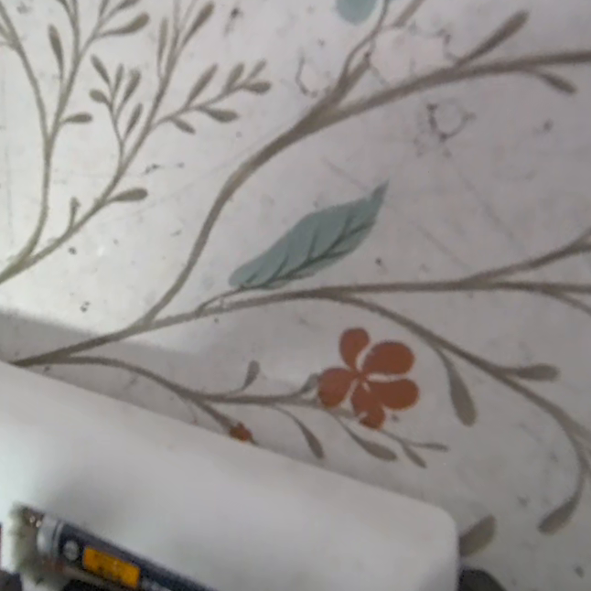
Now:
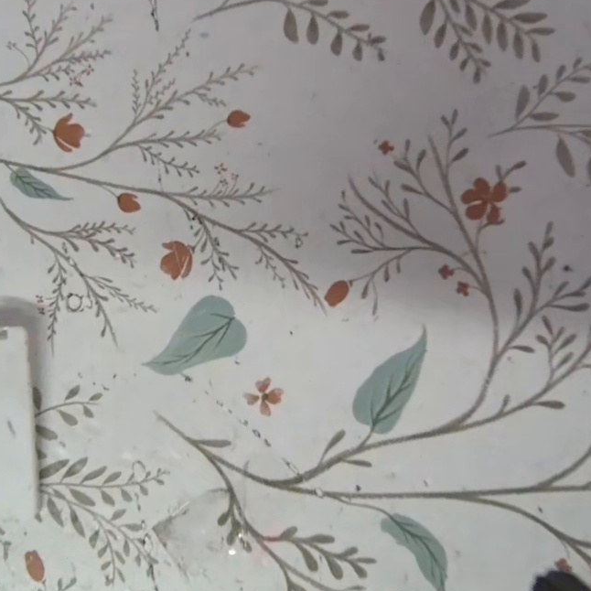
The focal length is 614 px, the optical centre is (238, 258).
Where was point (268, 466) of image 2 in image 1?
out of view
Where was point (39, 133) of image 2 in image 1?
out of view
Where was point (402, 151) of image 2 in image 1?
out of view
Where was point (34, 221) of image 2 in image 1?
out of view
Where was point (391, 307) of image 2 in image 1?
out of view
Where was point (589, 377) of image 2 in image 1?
out of view
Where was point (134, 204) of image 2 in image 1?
out of view
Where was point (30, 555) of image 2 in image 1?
out of view
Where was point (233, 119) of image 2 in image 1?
out of view
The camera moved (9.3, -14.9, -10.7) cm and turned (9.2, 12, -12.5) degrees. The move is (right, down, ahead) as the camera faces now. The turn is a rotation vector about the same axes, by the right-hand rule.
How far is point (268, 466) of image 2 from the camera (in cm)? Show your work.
In image 1: out of view, so can't triangulate
Depth by eye ~ 19.1 cm
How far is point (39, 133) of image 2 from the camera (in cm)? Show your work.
In image 1: out of view, so can't triangulate
Depth by eye ~ 21.0 cm
